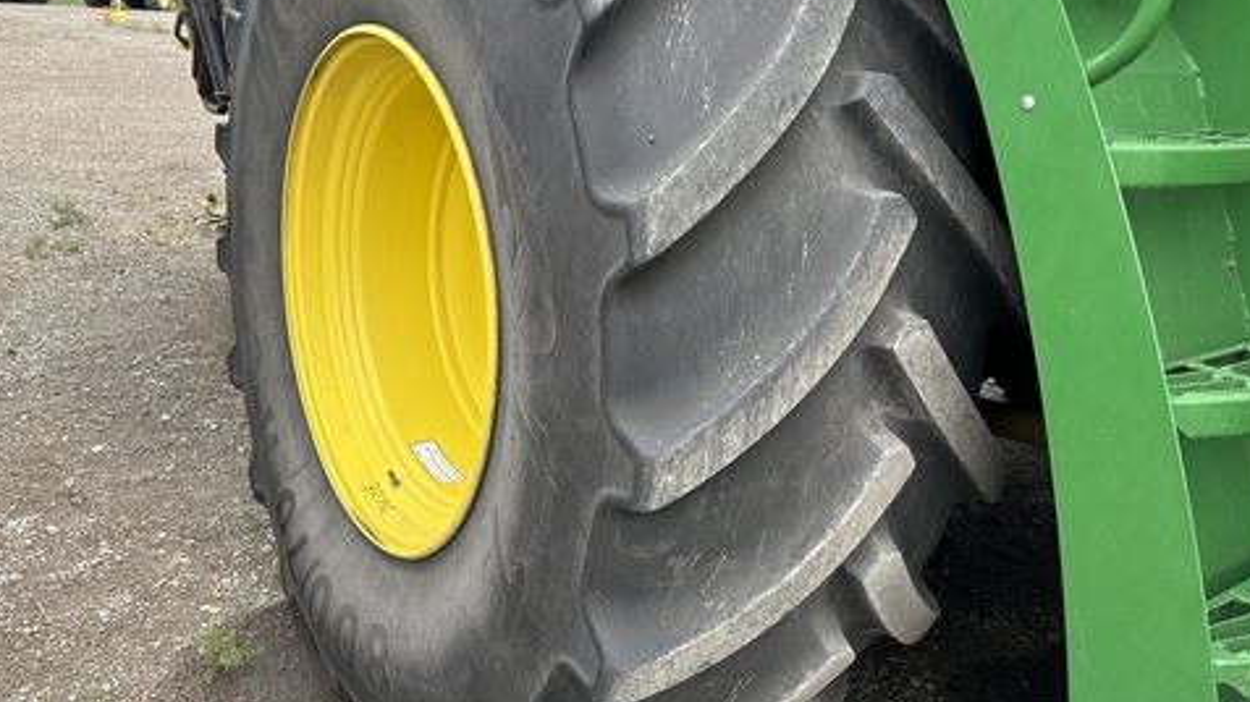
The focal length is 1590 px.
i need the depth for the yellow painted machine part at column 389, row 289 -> around 11.8 feet
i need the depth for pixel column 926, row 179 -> around 7.6 feet
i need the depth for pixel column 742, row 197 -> around 7.6 feet
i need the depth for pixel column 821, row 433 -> around 7.6 feet
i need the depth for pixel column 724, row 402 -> around 7.5 feet
